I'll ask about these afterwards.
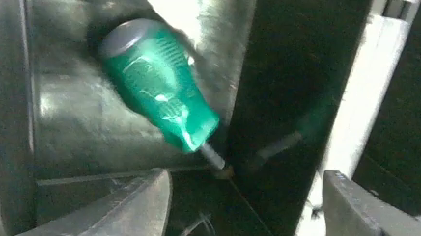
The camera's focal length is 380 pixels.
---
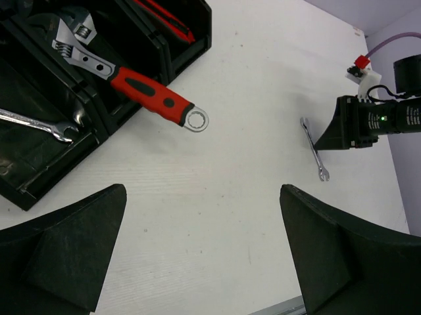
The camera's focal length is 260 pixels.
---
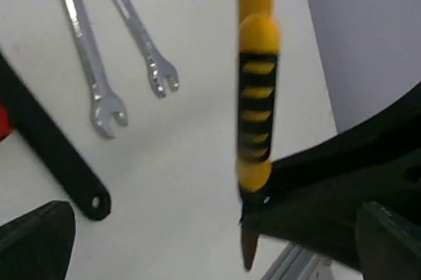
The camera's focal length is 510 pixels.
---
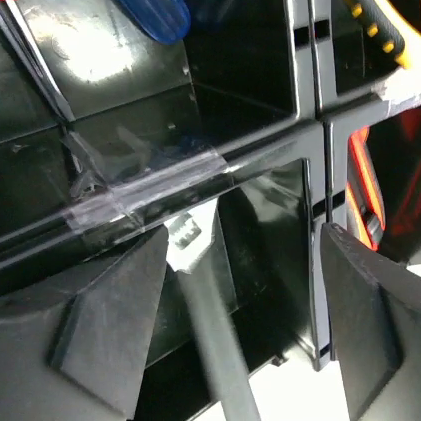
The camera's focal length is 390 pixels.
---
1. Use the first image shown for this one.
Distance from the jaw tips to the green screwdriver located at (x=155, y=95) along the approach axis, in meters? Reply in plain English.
The approach-axis offset between the TCP and the green screwdriver located at (x=155, y=95) is 0.033m.
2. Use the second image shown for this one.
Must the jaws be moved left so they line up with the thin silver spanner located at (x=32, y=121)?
yes
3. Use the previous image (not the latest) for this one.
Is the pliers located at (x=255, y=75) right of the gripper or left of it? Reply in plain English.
Horizontally, the pliers located at (x=255, y=75) is offset from the gripper to the right.
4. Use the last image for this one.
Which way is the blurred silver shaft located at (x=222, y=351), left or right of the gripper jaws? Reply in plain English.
To reach the blurred silver shaft located at (x=222, y=351), the hand has to go left.
